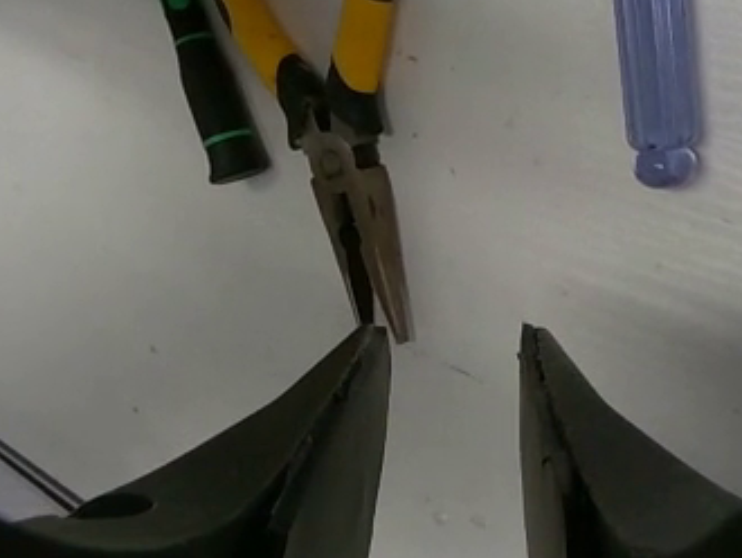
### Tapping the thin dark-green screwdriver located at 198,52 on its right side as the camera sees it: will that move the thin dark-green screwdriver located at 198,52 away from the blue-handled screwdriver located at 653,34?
yes

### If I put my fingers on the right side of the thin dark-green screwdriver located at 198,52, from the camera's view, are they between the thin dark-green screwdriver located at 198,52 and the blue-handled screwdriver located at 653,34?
yes

